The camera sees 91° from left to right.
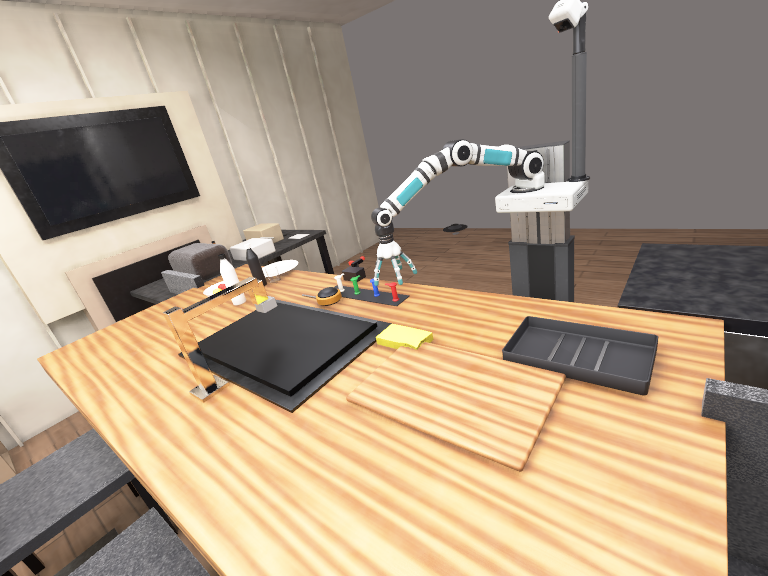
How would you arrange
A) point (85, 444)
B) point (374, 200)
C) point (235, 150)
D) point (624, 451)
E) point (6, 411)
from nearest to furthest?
point (624, 451), point (85, 444), point (6, 411), point (235, 150), point (374, 200)

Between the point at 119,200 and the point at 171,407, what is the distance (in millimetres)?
2364

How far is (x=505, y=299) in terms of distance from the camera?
147.8 cm

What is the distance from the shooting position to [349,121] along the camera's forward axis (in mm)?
5019

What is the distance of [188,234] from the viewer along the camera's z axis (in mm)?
3342

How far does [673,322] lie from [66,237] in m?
3.57

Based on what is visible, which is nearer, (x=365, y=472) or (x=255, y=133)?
(x=365, y=472)

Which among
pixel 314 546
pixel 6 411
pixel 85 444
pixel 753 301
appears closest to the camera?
pixel 314 546

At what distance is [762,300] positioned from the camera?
1.13 meters

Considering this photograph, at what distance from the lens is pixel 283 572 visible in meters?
0.70

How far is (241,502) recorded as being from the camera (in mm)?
863

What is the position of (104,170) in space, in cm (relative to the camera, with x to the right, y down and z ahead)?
(-209.1, -87.9, 280.6)

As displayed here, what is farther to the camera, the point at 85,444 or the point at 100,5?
the point at 100,5

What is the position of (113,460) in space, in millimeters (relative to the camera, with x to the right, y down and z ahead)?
(-1226, 782, 1701)

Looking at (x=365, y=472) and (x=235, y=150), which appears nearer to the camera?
(x=365, y=472)

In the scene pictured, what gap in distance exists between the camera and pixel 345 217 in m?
5.14

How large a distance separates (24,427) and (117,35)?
311.7cm

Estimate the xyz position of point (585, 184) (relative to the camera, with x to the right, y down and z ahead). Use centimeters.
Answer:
(88.0, -45.2, 163.8)

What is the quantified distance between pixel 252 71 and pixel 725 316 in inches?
171.06

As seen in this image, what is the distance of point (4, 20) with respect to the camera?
2.52 metres

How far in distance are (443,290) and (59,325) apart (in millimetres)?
3051

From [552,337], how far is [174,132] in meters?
3.37

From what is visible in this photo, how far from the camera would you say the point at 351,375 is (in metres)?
1.23
